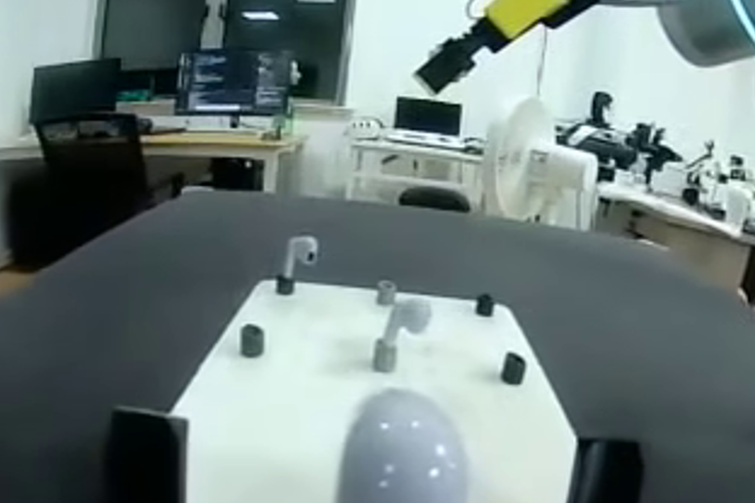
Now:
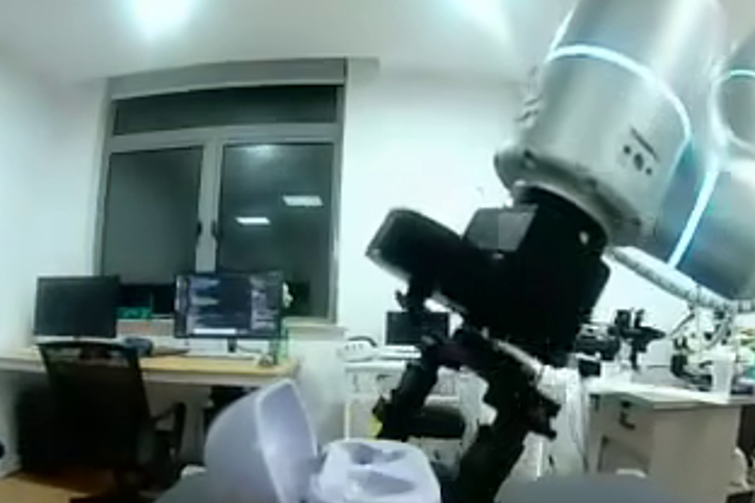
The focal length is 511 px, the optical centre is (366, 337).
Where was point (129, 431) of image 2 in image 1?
[126, 204]
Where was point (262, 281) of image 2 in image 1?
[270, 59]
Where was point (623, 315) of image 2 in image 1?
[642, 129]
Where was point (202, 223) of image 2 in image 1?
[209, 6]
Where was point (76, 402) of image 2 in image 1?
[72, 184]
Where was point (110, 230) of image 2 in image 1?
[111, 17]
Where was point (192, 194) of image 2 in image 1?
out of view
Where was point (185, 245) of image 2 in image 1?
[190, 30]
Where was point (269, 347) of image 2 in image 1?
[273, 123]
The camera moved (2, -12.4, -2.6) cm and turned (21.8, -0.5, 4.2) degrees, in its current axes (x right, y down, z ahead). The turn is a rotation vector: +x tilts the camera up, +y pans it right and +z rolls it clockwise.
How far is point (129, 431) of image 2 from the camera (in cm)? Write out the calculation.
Same point in image 1: (126, 204)
Lens distortion: too large to triangulate
Depth by eye: about 179.2 cm
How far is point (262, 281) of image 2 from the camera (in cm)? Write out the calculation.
Same point in image 1: (270, 59)
Lens distortion: too large to triangulate
Depth by eye: about 250.3 cm
